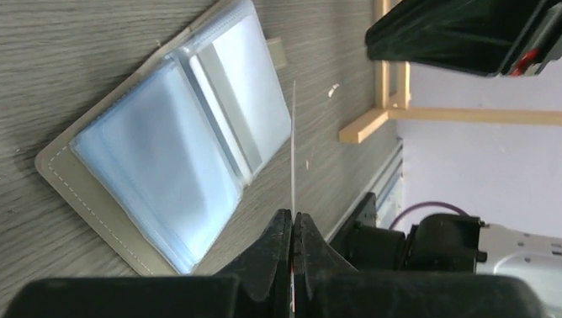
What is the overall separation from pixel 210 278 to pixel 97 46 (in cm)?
14.9

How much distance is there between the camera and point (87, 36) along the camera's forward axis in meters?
0.15

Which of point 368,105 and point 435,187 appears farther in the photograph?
point 435,187

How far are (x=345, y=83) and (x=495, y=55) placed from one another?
20.4 centimetres

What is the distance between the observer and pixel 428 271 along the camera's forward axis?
35.6cm

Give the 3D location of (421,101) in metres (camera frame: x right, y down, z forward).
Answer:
(0.248, -0.102, 0.637)

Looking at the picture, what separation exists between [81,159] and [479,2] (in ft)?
0.68

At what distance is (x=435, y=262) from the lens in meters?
0.35

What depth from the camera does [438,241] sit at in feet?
1.20

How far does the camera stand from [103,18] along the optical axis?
0.15m

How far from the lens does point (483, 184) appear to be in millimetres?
639

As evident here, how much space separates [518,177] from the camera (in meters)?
0.60

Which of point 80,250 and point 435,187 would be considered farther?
point 435,187

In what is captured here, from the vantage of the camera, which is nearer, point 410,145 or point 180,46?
point 180,46

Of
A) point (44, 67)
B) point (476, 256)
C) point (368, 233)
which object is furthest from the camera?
point (368, 233)

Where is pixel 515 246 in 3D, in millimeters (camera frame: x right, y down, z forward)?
(229, 86, 339)

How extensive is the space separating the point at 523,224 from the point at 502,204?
51 millimetres

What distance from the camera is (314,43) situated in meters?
0.33

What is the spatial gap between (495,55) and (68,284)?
0.770 ft

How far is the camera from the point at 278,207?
297 millimetres

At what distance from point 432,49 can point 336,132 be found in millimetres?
183

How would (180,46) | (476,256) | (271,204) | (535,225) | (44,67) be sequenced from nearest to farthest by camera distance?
(44,67) → (180,46) → (271,204) → (476,256) → (535,225)

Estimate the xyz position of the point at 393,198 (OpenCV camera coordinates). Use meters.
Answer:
(0.203, 0.072, 0.644)
